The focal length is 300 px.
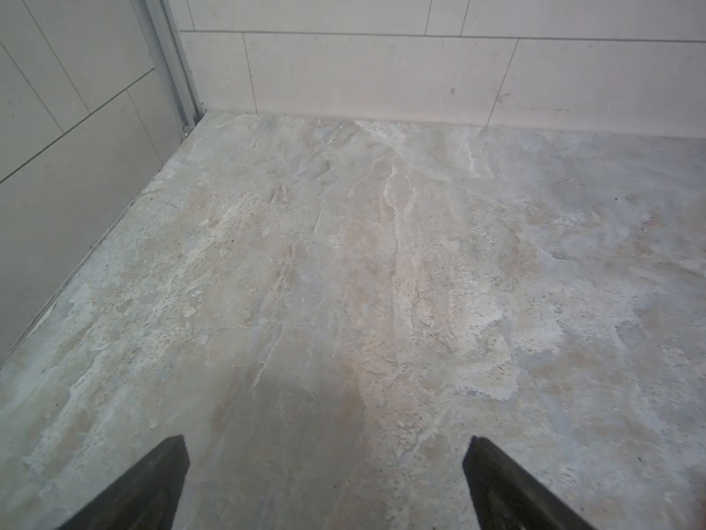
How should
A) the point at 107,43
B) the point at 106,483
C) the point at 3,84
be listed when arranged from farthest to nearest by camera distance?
the point at 107,43
the point at 3,84
the point at 106,483

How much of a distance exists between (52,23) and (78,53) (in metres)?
0.026

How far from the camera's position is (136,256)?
0.747ft

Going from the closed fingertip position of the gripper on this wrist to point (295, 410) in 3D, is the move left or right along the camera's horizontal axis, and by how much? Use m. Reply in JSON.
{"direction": "left", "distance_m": 0.023}

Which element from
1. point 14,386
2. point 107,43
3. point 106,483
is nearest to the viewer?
point 106,483

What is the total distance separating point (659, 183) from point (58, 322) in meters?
0.520

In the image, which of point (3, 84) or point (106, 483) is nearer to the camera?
point (106, 483)

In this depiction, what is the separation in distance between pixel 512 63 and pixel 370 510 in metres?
0.421

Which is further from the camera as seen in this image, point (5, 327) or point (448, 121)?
point (448, 121)

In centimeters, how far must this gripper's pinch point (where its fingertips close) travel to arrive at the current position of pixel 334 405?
7.8

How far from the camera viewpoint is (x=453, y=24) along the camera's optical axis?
0.344 meters

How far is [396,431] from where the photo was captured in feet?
0.525

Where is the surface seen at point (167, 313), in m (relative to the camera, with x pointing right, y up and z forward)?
(-0.133, -0.033, 0.197)

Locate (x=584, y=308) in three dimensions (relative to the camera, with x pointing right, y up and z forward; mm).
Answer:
(157, -29, 218)

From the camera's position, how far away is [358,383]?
0.175 meters

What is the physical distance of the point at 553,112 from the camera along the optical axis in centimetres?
38.9

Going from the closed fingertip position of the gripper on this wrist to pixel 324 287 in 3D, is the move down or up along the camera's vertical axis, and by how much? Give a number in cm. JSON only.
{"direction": "up", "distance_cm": 4.0}

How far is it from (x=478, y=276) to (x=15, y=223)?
1.235 feet

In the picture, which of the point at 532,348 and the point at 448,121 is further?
the point at 448,121

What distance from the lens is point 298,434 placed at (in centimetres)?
15.5

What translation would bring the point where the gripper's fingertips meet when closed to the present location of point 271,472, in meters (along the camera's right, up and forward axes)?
(-0.032, -0.043, 0.053)

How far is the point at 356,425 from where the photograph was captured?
0.527ft

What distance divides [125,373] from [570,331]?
28.7cm

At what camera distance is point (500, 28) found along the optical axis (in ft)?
1.129

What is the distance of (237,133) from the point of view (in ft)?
1.157

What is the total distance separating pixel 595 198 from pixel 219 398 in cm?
35.0

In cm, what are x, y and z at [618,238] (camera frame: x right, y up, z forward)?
(21.2, 1.9, 26.4)
